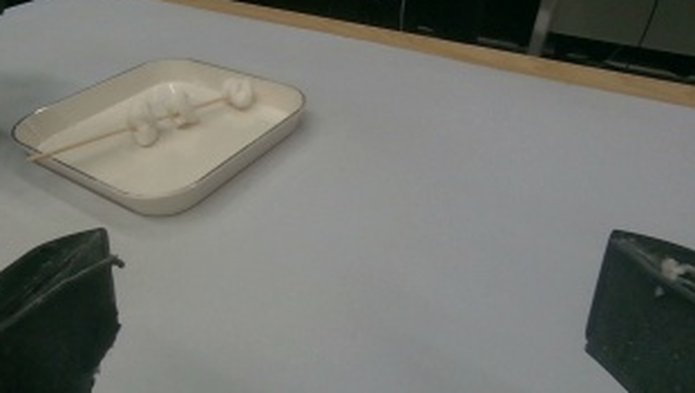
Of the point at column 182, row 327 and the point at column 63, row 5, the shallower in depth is the point at column 182, row 327.
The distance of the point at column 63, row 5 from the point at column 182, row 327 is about 53.1 cm.
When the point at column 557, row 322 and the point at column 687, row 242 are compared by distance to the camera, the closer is the point at column 557, row 322.
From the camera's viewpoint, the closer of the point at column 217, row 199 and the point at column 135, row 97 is the point at column 217, row 199.
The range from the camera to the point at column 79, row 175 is 25.7 cm.
